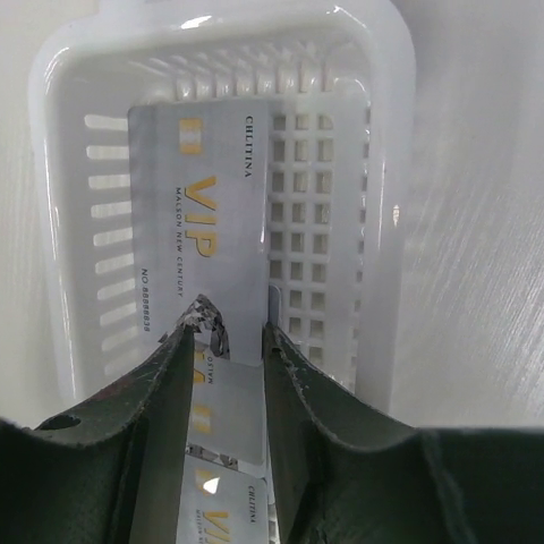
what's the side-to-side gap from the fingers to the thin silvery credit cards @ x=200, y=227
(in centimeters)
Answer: 0.9 centimetres to the left.
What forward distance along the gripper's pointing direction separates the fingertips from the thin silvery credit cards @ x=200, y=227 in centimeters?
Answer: 2.9 centimetres.
